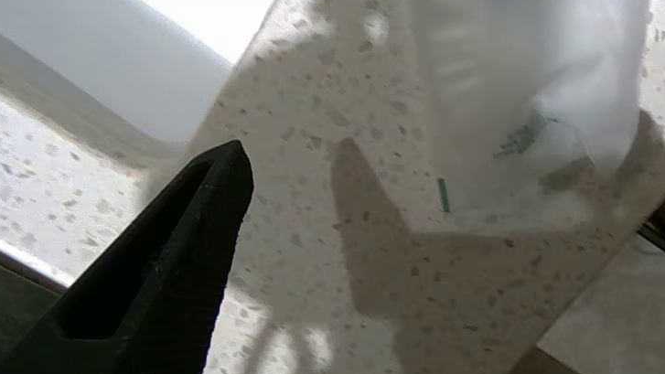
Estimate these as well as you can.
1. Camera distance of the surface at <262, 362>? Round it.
Approximately 21 cm.
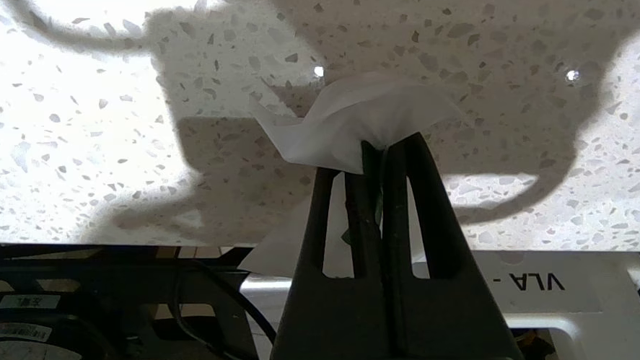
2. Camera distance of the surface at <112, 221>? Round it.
Approximately 17 cm.
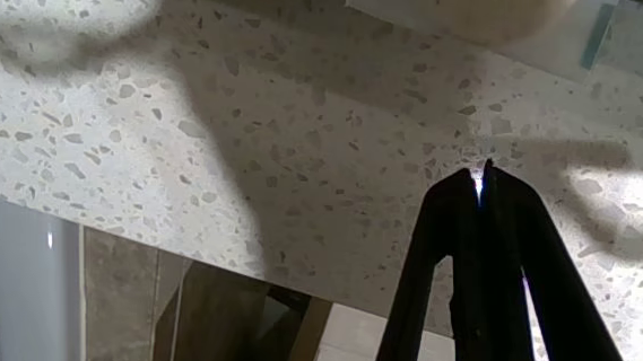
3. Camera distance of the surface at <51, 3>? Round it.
Approximately 18 cm.
